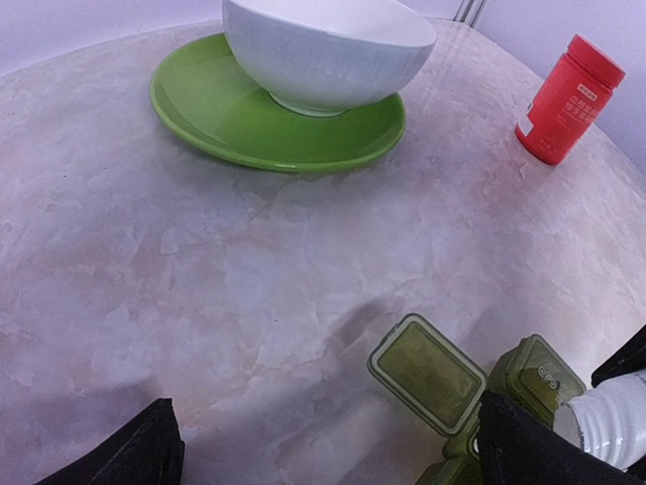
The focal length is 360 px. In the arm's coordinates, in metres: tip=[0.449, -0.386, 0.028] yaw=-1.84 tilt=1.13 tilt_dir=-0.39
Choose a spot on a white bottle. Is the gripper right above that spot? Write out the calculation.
White bottle: pixel (602, 421)
Where the gripper would land: (315, 428)
Error right in the image ~ 0.073 m
Error up in the image ~ -0.016 m
Image right, in the arm's axes = (cos(yaw), sin(yaw)) = (cos(-1.84), sin(-1.84)) = (-0.266, -0.964)
Image up, in the arm's axes = (-sin(yaw), cos(yaw)) = (0.964, -0.266)
Move = error right * image right + error up * image up = 0.073 * (-0.266, -0.964) + (-0.016) * (0.964, -0.266) = (-0.035, -0.066) m
New position = tip + move = (0.449, -0.386) + (-0.035, -0.066) = (0.414, -0.452) m
Distance to move = sqrt((-0.035)**2 + (-0.066)**2) = 0.075 m
Lined up (within 0.02 m)? 0.075 >= 0.02, so no
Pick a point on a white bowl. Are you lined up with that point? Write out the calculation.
White bowl: pixel (326, 58)
Where the gripper would land: (315, 428)
Error right in the image ~ -0.008 m, ignoring height (the point only appears right of the landing spot because of the viewpoint)
Error up in the image ~ 0.130 m
Image right, in the arm's axes = (cos(yaw), sin(yaw)) = (cos(-1.84), sin(-1.84)) = (-0.266, -0.964)
Image up, in the arm's axes = (-sin(yaw), cos(yaw)) = (0.964, -0.266)
Move = error right * image right + error up * image up = -0.008 * (-0.266, -0.964) + 0.130 * (0.964, -0.266) = (0.127, -0.027) m
New position = tip + move = (0.449, -0.386) + (0.127, -0.027) = (0.576, -0.413) m
Distance to move = sqrt(0.127**2 + (-0.027)**2) = 0.130 m
Lined up (within 0.02 m)? 0.130 >= 0.02, so no
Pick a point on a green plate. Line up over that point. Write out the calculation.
Green plate: pixel (212, 105)
Where the gripper would land: (315, 428)
Error right in the image ~ -0.061 m
Error up in the image ~ 0.155 m
Image right, in the arm's axes = (cos(yaw), sin(yaw)) = (cos(-1.84), sin(-1.84)) = (-0.266, -0.964)
Image up, in the arm's axes = (-sin(yaw), cos(yaw)) = (0.964, -0.266)
Move = error right * image right + error up * image up = -0.061 * (-0.266, -0.964) + 0.155 * (0.964, -0.266) = (0.166, 0.018) m
New position = tip + move = (0.449, -0.386) + (0.166, 0.018) = (0.615, -0.368) m
Distance to move = sqrt(0.166**2 + 0.018**2) = 0.167 m
Lined up before the move (within 0.02 m)? 0.167 >= 0.02, so no
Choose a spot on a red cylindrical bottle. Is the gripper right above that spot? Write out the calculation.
Red cylindrical bottle: pixel (583, 78)
Where the gripper would land: (315, 428)
Error right in the image ~ 0.186 m
Error up in the image ~ 0.195 m
Image right, in the arm's axes = (cos(yaw), sin(yaw)) = (cos(-1.84), sin(-1.84)) = (-0.266, -0.964)
Image up, in the arm's axes = (-sin(yaw), cos(yaw)) = (0.964, -0.266)
Move = error right * image right + error up * image up = 0.186 * (-0.266, -0.964) + 0.195 * (0.964, -0.266) = (0.139, -0.231) m
New position = tip + move = (0.449, -0.386) + (0.139, -0.231) = (0.588, -0.617) m
Distance to move = sqrt(0.139**2 + (-0.231)**2) = 0.270 m
Lined up (within 0.02 m)? 0.270 >= 0.02, so no
